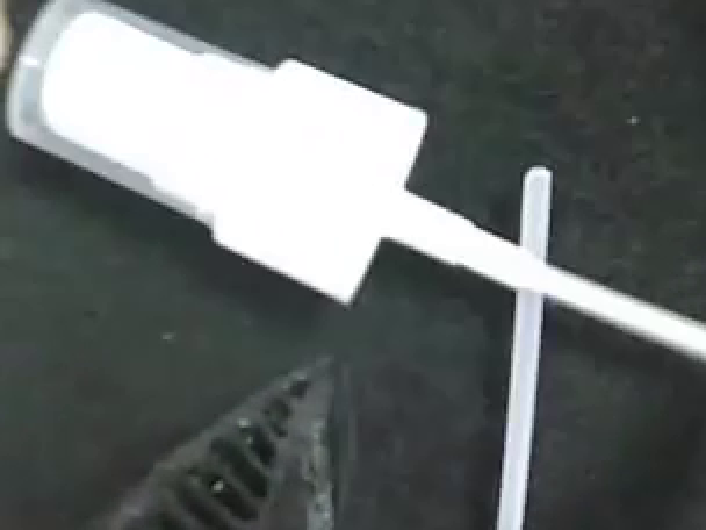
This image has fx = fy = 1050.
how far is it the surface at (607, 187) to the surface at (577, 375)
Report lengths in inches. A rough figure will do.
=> 1 in.
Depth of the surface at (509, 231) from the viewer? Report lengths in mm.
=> 130 mm.
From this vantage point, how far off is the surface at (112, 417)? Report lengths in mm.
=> 141 mm.
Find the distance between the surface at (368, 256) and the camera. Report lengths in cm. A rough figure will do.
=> 12 cm.
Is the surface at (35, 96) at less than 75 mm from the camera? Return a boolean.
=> False
